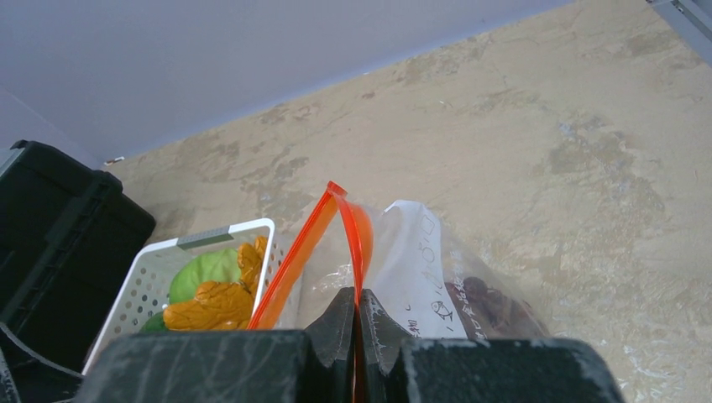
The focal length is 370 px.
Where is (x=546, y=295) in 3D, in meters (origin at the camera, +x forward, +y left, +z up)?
(0.324, -0.165, -0.080)

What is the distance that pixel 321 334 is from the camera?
0.293 feet

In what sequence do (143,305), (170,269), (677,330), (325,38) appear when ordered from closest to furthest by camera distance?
(677,330)
(143,305)
(170,269)
(325,38)

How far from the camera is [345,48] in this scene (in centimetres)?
63.8

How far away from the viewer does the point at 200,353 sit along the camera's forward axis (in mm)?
33

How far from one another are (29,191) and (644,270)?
701mm

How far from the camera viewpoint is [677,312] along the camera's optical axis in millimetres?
280

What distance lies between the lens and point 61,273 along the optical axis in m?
0.474

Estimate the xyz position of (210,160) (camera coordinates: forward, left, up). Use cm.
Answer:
(68.8, 28.8, 8.6)

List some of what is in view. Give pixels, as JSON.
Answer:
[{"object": "red-orange zipper", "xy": [352, 243]}]

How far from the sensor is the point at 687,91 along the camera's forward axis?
385mm

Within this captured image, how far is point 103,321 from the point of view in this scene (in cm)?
53.7

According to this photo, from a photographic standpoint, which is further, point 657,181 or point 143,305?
point 143,305

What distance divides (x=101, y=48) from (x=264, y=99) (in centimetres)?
29.9

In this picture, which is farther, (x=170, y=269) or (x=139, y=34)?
(x=139, y=34)

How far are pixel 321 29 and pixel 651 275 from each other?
56.6cm

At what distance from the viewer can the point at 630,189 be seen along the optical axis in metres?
0.349

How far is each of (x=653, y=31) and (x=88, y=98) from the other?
3.212ft
